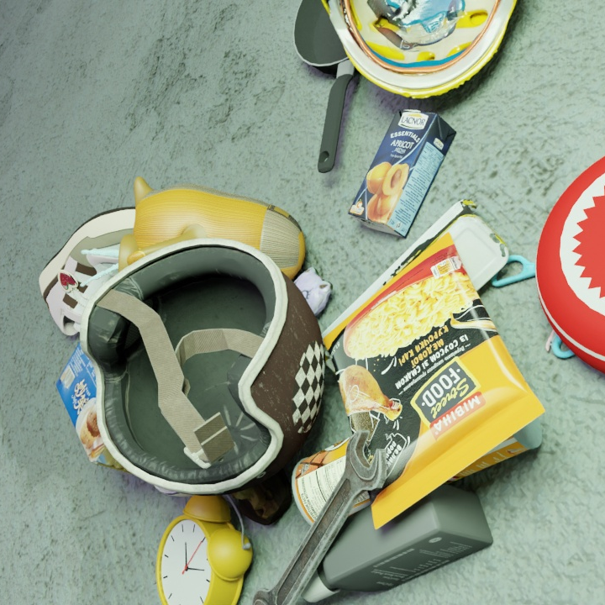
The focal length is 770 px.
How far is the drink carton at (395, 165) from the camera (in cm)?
82.5
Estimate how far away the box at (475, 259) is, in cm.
75.1
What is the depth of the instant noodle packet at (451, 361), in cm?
64.3
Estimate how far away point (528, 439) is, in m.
0.638
